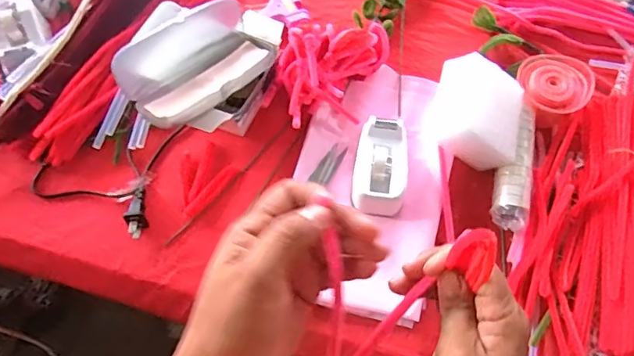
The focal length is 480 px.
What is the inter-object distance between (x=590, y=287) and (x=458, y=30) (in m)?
0.35

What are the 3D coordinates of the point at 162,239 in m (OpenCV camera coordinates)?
(-0.153, 0.062, 0.508)

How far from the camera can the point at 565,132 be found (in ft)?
1.74

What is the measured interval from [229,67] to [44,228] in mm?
251

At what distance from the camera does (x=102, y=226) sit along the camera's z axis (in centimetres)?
51.9

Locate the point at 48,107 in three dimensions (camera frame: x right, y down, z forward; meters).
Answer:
(-0.285, -0.076, 0.553)

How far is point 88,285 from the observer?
1.633 feet

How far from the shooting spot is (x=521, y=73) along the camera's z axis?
545mm

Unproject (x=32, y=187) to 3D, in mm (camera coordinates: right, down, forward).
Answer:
(-295, 10, 541)

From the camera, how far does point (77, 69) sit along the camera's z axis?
0.58 metres

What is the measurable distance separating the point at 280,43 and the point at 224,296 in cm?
37.7

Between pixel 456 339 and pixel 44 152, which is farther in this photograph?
pixel 44 152

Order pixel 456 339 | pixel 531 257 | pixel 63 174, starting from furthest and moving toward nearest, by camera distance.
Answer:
pixel 63 174
pixel 531 257
pixel 456 339

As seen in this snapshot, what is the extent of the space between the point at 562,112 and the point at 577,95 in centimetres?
2.4

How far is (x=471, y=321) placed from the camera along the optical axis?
271 millimetres

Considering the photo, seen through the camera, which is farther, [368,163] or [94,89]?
[94,89]

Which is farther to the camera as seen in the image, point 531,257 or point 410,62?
point 410,62

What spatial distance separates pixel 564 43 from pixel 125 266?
0.59m

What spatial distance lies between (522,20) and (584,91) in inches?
5.64

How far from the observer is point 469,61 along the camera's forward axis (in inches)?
19.80

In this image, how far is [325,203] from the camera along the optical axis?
10.97 inches

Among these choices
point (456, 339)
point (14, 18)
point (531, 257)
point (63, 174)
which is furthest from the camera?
point (14, 18)

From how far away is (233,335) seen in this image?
251mm
